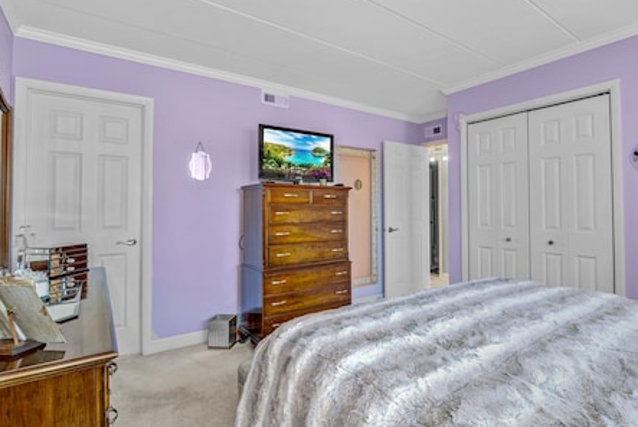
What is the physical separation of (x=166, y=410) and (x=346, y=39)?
2.88 meters

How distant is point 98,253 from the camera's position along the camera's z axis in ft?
10.7

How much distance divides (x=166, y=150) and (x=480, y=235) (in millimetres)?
3119

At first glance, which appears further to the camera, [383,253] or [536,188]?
[383,253]

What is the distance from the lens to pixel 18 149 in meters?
2.96

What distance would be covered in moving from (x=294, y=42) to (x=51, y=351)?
2618 millimetres

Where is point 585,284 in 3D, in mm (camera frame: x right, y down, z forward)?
(2231, 592, 2844)

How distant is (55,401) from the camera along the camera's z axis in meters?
1.01

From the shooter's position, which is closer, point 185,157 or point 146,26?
point 146,26

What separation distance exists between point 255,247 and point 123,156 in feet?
4.41

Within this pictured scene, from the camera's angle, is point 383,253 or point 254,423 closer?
point 254,423

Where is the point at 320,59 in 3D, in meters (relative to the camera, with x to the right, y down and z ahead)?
(0.04, -1.39, 3.29)

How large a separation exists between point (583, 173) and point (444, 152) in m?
4.06

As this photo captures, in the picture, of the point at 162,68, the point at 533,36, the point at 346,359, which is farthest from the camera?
the point at 162,68

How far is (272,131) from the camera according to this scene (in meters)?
3.74

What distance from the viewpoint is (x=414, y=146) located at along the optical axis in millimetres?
4988

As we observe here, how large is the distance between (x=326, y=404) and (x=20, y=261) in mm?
2150

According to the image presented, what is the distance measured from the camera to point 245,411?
1517mm

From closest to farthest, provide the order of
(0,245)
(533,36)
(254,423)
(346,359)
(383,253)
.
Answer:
(346,359) < (254,423) < (0,245) < (533,36) < (383,253)

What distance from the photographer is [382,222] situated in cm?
479

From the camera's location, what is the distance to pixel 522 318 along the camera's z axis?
1.51 m

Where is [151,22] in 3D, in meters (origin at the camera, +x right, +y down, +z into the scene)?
(-1.17, -1.38, 2.76)

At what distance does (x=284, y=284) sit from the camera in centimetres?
342
